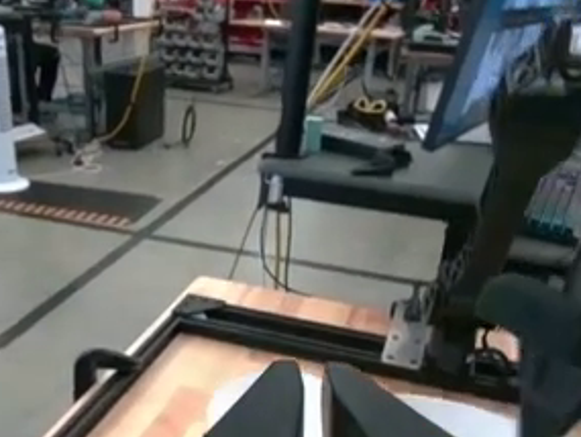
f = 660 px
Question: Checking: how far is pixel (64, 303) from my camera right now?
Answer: Depth: 108.7 in.

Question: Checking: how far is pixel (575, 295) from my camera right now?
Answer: Depth: 14.7 in.

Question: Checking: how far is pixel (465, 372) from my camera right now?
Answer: Depth: 34.1 in.

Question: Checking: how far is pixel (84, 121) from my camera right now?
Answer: Depth: 189.2 in.

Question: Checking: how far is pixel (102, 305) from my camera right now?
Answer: Depth: 109.0 in.

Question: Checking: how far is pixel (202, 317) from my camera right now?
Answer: Depth: 37.2 in.

